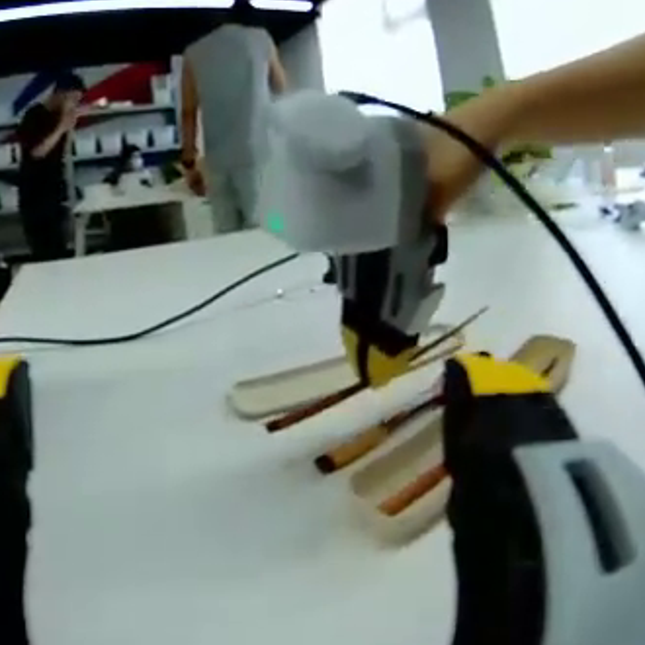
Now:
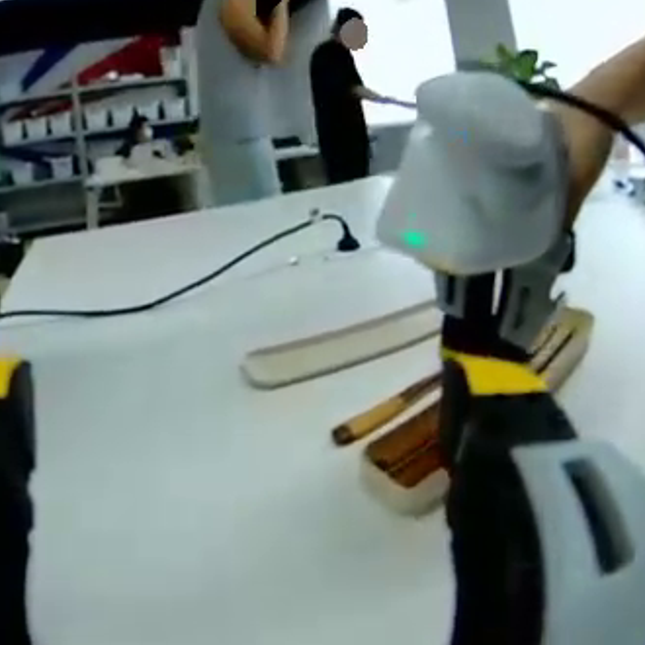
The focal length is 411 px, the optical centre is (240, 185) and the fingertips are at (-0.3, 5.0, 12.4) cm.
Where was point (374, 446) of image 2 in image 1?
[358, 475]
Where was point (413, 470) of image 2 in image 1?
[398, 498]
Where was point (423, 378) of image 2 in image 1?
[409, 407]
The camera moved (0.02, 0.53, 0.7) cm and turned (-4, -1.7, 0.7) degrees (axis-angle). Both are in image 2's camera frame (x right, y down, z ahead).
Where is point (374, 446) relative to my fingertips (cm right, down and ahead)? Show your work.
In image 1: (358, 475)
Lens distortion: too large to triangulate
Depth ≈ 18.5 cm
Right of the camera ≈ 7.4 cm
Down from the camera ≈ 14.5 cm
From the fingertips = (right, down, depth) - fingertips = (7.4, 14.5, 18.5) - (-0.3, 5.0, 12.4) = (7.7, 9.5, 6.1) cm
Between the fingers? no
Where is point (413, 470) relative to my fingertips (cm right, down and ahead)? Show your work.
In image 1: (398, 498)
Lens distortion: too large to triangulate
Depth ≈ 17.0 cm
Right of the camera ≈ 9.5 cm
Down from the camera ≈ 15.6 cm
From the fingertips = (right, down, depth) - fingertips = (9.5, 15.6, 17.0) - (-0.3, 5.0, 12.4) = (9.8, 10.6, 4.6) cm
Between the fingers? no
